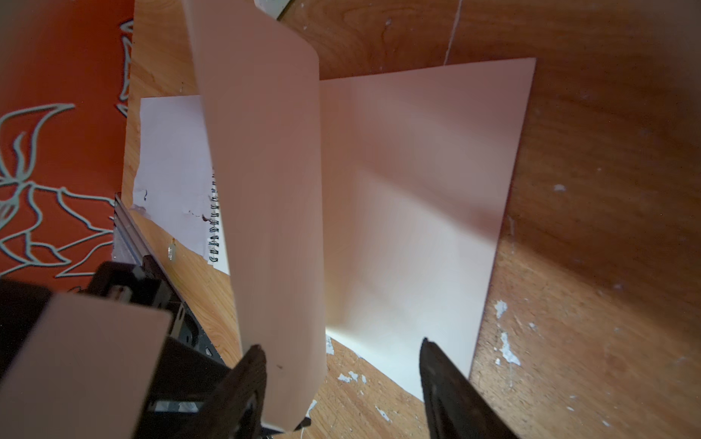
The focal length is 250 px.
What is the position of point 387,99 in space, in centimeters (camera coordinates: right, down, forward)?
(2.5, -7.7, 17.3)

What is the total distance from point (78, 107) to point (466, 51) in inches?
25.74

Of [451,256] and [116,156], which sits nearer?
[451,256]

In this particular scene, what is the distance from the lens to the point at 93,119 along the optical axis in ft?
1.547

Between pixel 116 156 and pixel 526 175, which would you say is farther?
pixel 116 156

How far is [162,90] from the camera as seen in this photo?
1.232 ft

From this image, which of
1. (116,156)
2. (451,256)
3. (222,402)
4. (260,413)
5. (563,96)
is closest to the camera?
(222,402)

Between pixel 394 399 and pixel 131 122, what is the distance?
59.7 cm

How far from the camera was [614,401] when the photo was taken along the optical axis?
12.3cm

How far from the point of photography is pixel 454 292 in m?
0.159

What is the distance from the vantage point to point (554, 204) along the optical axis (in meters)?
0.129

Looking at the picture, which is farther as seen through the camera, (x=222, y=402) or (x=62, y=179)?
(x=62, y=179)

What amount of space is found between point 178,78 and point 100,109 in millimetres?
277

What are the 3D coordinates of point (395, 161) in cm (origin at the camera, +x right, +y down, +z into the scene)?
(3.0, -3.7, 17.4)

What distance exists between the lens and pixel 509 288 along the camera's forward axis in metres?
0.143

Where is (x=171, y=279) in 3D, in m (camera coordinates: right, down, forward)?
(-0.287, 0.088, 0.400)

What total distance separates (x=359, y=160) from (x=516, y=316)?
5.20 inches

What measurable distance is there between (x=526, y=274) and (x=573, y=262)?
0.066 ft

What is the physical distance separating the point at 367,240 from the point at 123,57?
60.5 cm

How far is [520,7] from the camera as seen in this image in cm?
13.0

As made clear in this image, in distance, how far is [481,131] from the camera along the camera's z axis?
0.144 metres

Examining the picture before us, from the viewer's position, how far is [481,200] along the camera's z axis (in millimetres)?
147

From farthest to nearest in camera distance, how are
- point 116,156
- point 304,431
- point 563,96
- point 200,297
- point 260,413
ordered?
point 116,156
point 200,297
point 304,431
point 563,96
point 260,413
